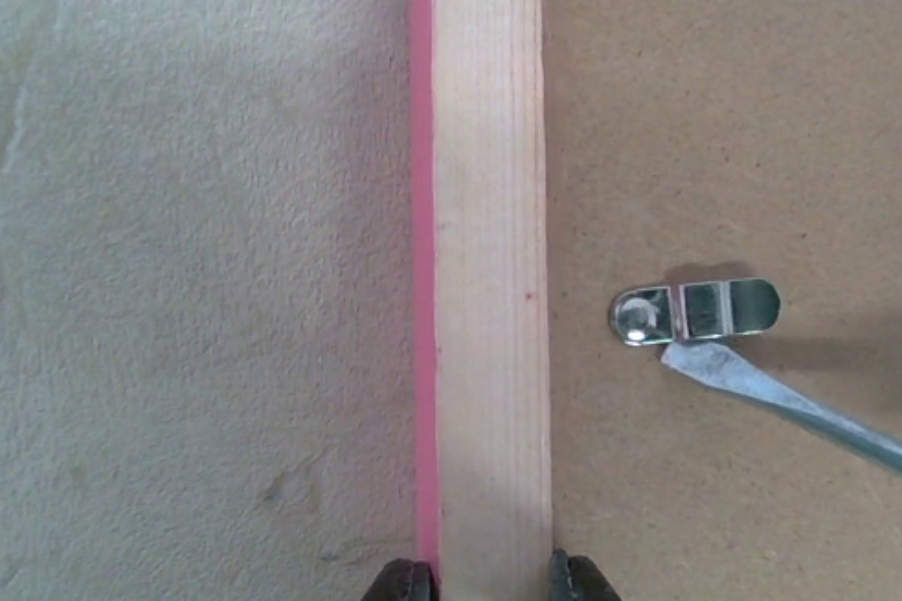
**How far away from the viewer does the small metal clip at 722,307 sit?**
Roughly 9.9 cm.

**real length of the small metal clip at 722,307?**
My estimate is 2.4 cm.

